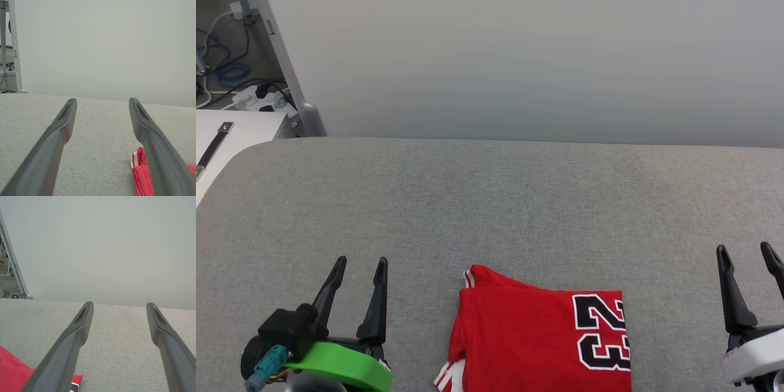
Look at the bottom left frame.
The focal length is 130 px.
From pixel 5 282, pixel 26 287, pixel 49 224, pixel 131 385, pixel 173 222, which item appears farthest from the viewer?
pixel 5 282

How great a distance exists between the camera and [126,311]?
464 millimetres

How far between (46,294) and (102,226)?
1.846ft

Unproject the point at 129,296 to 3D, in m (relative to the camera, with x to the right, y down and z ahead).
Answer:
(0.167, 0.013, 0.691)

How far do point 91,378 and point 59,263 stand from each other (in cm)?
63.4

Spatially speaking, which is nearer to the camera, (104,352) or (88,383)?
(88,383)

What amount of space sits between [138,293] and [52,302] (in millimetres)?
404

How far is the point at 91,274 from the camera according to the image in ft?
2.349

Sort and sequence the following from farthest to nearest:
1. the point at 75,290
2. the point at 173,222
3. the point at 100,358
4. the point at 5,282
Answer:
the point at 5,282
the point at 75,290
the point at 173,222
the point at 100,358

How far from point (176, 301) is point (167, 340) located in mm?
637

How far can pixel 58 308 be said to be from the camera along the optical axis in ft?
1.701

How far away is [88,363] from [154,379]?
0.450ft

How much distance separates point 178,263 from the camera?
1.749 ft

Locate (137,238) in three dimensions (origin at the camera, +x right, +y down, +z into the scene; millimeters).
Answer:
(168, -238, 554)

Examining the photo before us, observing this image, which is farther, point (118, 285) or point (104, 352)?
point (118, 285)

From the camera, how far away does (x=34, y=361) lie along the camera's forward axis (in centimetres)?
30.9

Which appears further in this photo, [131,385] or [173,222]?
[173,222]

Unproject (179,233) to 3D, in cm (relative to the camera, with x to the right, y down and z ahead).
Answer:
(31.9, -23.8, 48.7)

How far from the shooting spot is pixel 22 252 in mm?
829

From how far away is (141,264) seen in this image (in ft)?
1.949

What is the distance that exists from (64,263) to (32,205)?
0.304 metres

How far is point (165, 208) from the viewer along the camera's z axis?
47.0 centimetres

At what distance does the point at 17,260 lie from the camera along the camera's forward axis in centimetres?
87.6
